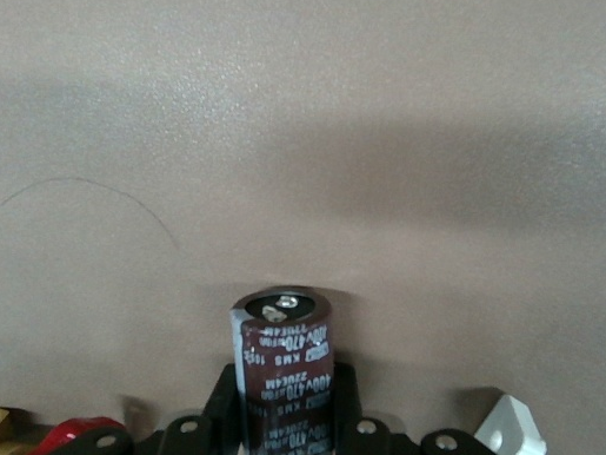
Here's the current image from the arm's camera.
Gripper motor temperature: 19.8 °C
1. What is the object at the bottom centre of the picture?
A dark brown capacitor
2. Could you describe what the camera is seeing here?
A plain beige-grey surface fills most of the view, with soft shadows and a thin curved dark line on the left. At the bottom, a dark brown cylinder with pale printing sits between black gripper parts. Bits of red and yellow show in the lower left corner, and a white piece with a hole is at the lower right.
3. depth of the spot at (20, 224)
about 15.9 centimeters
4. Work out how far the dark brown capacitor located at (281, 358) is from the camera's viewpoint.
about 12.3 centimeters
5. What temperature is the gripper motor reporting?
19.8 °C
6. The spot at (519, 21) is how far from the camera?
about 12.3 centimeters
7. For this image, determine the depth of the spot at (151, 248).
about 15.3 centimeters
